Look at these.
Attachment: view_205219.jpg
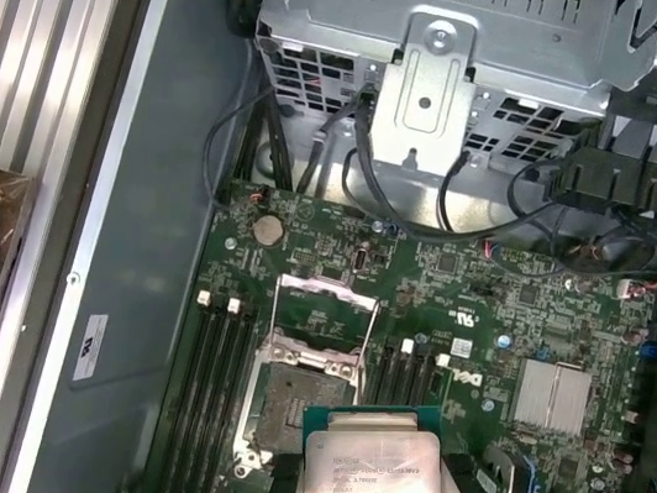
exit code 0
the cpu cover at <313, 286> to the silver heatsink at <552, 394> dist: 17 centimetres
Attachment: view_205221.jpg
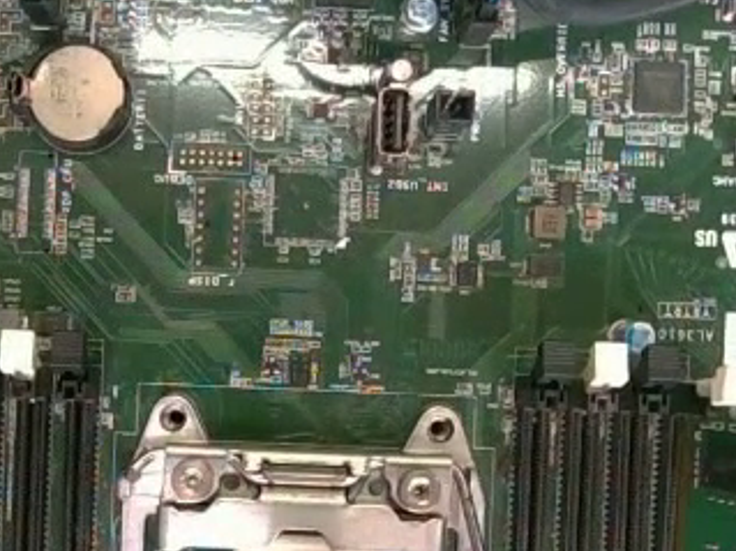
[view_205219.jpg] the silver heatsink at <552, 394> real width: 5 centimetres
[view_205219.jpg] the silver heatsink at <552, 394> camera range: 32 centimetres
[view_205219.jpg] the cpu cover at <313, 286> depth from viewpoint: 33 centimetres
